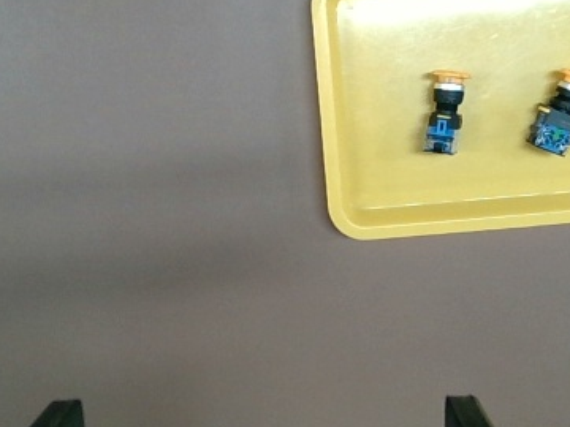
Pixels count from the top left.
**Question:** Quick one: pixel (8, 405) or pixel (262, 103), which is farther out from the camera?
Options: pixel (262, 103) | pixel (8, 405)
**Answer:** pixel (8, 405)

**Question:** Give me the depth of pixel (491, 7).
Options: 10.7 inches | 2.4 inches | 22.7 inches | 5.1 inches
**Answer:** 22.7 inches

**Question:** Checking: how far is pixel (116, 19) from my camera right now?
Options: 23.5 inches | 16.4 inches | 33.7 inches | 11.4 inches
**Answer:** 23.5 inches

